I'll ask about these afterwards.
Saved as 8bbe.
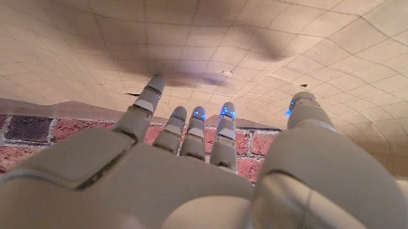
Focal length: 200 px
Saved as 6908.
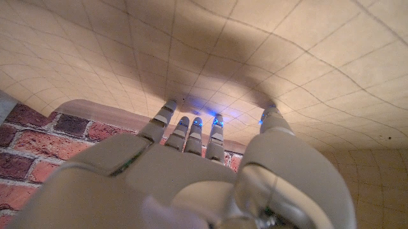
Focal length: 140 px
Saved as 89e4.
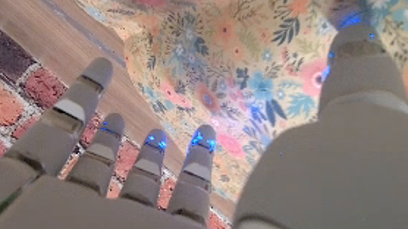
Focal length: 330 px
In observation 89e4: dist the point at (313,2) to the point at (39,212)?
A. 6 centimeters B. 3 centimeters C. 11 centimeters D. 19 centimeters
C
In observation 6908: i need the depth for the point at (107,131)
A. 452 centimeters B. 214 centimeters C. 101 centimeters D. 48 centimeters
D
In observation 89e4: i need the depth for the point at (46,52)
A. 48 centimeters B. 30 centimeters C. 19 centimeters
A
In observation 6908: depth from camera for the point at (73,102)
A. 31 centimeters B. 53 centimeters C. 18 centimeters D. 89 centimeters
A
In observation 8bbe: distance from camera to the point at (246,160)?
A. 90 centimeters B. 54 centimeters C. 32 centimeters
B
